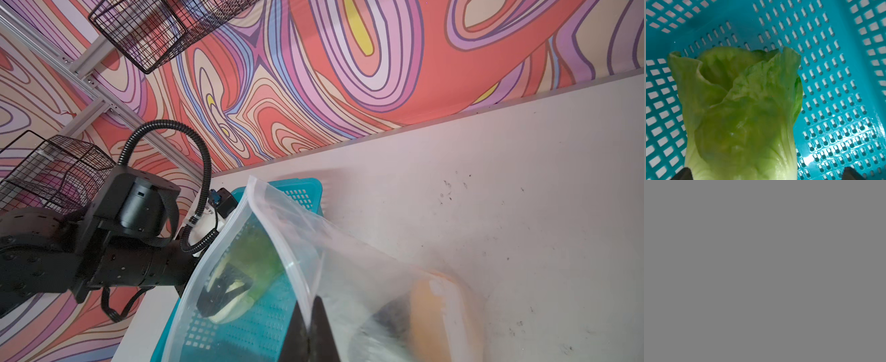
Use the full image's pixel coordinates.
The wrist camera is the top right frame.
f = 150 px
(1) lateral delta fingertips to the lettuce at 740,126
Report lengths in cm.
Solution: 1.6 centimetres to the left
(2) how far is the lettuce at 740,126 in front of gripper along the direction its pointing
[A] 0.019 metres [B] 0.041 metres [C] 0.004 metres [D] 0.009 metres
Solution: [A] 0.019 metres
